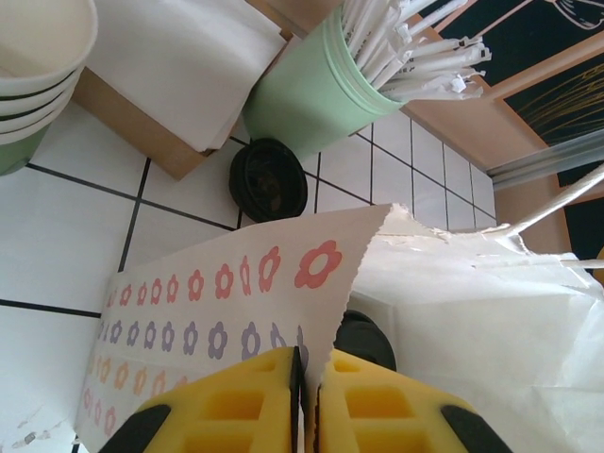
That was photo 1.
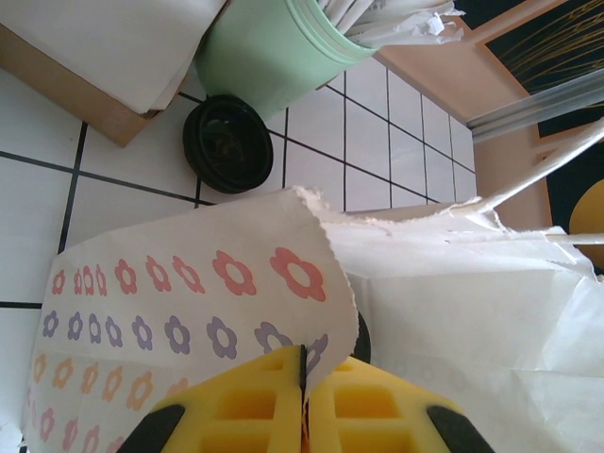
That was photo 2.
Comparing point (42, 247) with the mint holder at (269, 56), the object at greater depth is the mint holder at (269, 56).
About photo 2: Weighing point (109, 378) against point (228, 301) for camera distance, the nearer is point (228, 301).
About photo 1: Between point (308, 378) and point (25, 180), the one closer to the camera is point (308, 378).
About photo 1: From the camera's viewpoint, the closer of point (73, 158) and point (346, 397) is point (346, 397).
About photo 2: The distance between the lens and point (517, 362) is 20.7 centimetres.
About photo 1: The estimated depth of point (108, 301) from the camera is 27.2 centimetres.
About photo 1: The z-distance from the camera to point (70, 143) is 29.8 centimetres.
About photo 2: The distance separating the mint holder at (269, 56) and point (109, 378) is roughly 25.9 centimetres.
